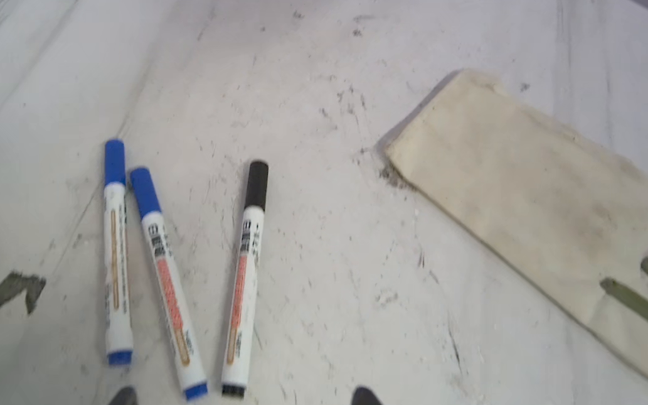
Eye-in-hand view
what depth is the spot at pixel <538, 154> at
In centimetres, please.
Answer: Estimated at 34.1 centimetres.
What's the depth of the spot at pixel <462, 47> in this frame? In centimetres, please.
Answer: Estimated at 39.9 centimetres.
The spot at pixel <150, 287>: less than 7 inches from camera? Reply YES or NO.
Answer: NO
